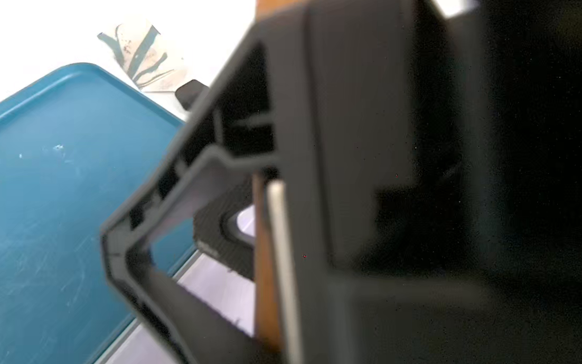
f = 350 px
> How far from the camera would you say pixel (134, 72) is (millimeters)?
407
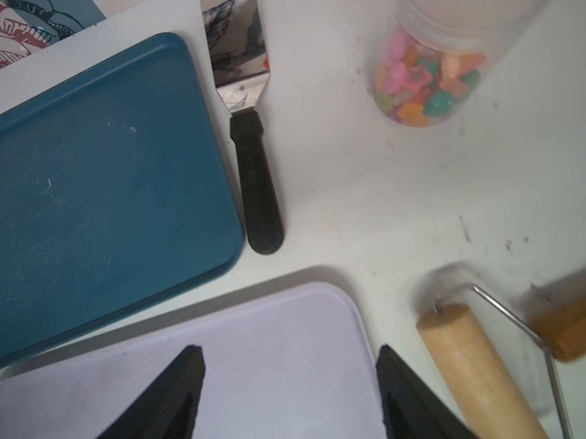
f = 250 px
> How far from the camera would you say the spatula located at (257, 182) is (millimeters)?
223
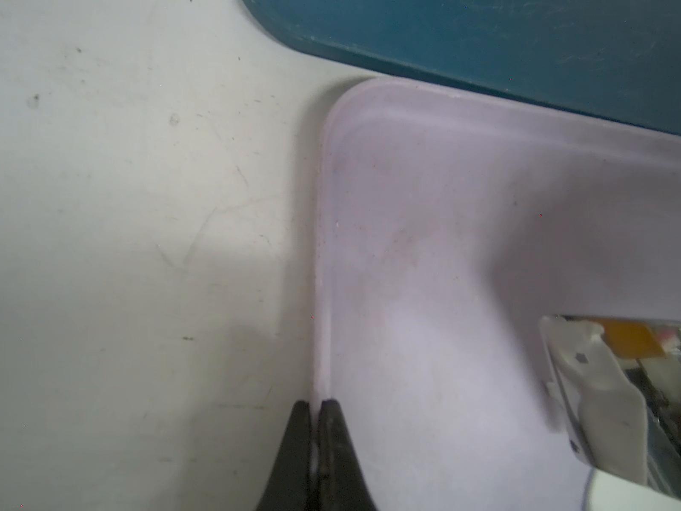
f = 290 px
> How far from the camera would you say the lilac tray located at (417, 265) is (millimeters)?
112
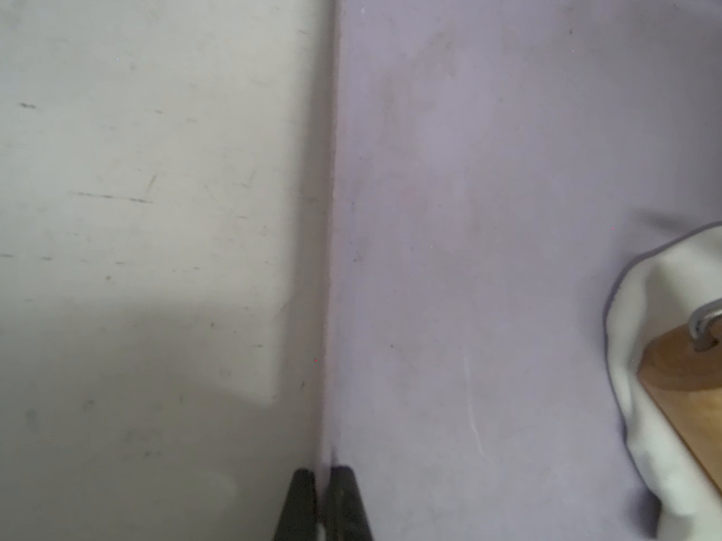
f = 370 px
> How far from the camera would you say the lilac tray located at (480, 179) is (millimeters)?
123
